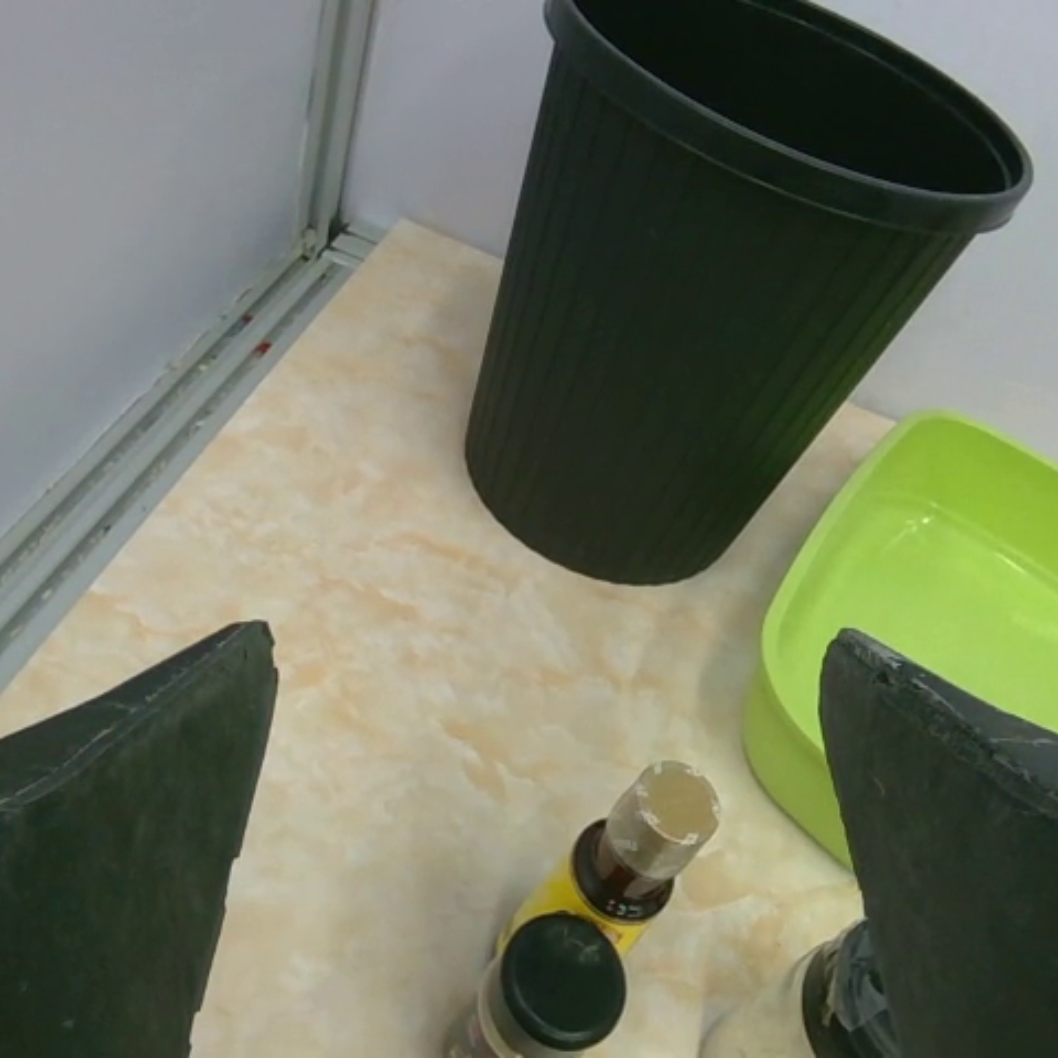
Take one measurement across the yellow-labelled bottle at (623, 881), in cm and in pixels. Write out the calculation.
Real size ≈ 3.5 cm
Edges: (576, 842), (660, 911)
Apparent size = sqrt((660 - 576)^2 + (911 - 842)^2) = 109 px
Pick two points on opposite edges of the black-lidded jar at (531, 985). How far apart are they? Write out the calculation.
Real size ≈ 4.4 cm
Edges: (481, 985), (624, 985)
Apparent size = 624 - 481 = 143 px
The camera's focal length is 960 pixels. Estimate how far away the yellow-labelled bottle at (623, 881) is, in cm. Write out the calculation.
Distance = focal length * real size / apparent size = 960 * 3.5 / 109 = 30.8 cm
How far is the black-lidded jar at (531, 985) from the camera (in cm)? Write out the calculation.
Distance = focal length * real size / apparent size = 960 * 4.4 / 143 = 29.5 cm
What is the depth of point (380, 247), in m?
0.73
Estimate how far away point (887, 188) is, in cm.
35.7
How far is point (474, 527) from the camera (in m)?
0.56
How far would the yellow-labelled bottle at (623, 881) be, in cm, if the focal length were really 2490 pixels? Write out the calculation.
Distance = focal length * real size / apparent size = 2490 * 3.5 / 109 = 80.0 cm
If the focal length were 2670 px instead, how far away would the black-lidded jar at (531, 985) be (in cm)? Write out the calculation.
Distance = focal length * real size / apparent size = 2670 * 4.4 / 143 = 82.2 cm
